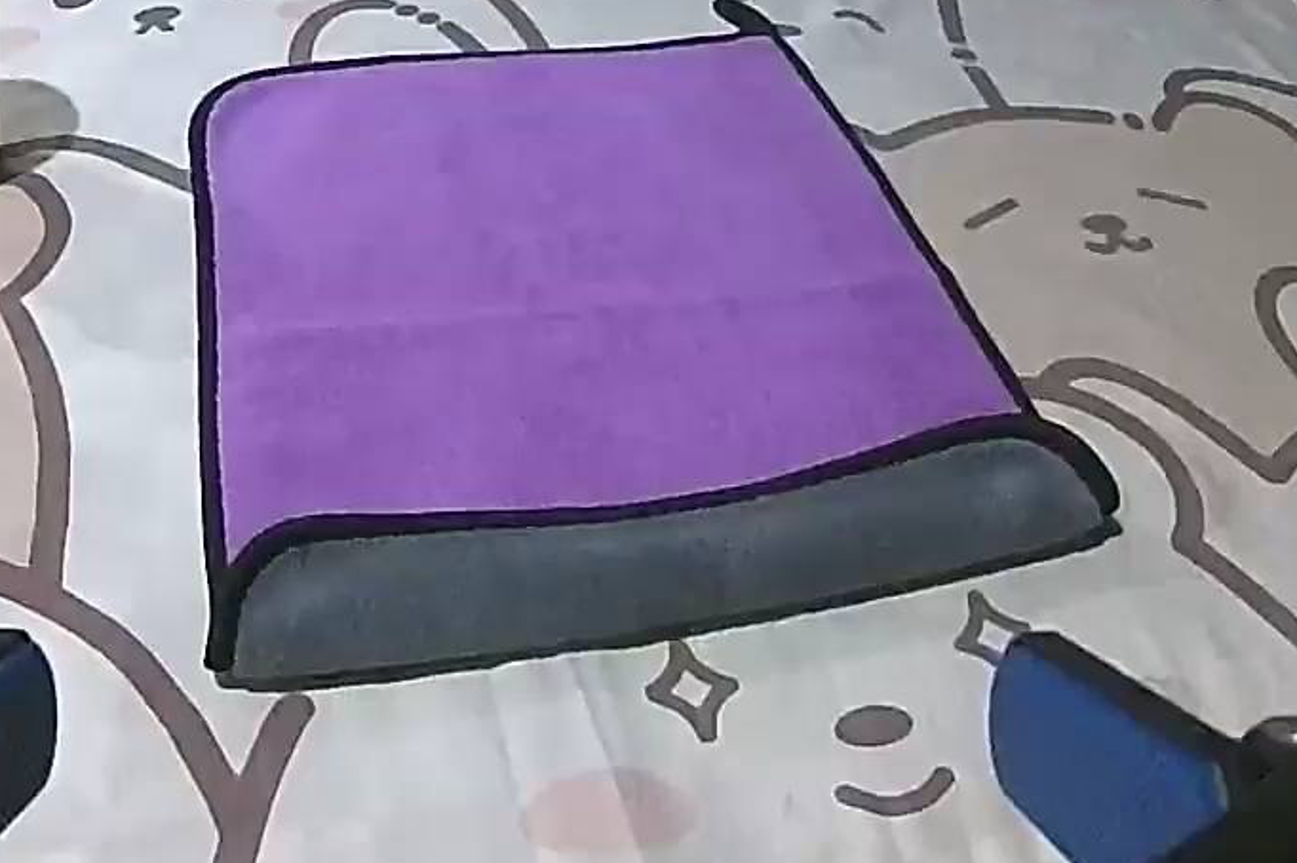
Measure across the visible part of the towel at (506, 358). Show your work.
Physical span: about 30.3 cm
Edges: (198, 389), (974, 311)
Apparent span = sqrt((974 - 198)^2 + (389 - 311)^2) = 780 px
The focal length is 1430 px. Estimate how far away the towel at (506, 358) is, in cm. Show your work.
Distance from the camera = focal length * physical span / apparent span = 1430 * 30.3 / 780 = 55.5 cm
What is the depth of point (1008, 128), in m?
0.663
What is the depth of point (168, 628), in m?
0.423
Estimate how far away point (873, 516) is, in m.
0.450
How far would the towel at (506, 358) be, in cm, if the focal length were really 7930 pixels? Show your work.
Distance from the camera = focal length * physical span / apparent span = 7930 * 30.3 / 780 = 308.1 cm
